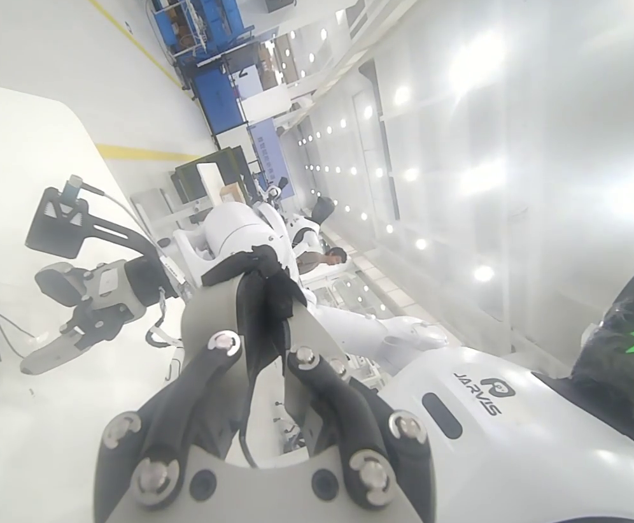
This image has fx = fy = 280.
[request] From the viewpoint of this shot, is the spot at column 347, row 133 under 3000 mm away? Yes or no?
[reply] No.
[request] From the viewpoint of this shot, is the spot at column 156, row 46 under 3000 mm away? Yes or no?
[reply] No.
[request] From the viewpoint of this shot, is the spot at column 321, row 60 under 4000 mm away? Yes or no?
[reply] No.
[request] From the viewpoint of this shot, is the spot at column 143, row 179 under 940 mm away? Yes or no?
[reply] No.
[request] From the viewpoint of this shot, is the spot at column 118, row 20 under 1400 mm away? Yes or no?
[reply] No.
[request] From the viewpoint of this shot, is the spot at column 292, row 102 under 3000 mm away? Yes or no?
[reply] No.
